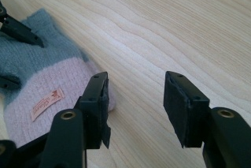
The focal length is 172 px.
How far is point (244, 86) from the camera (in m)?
0.164
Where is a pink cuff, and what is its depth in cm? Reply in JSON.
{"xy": [46, 105], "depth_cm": 14.6}
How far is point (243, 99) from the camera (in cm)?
15.9
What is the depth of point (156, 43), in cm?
19.0
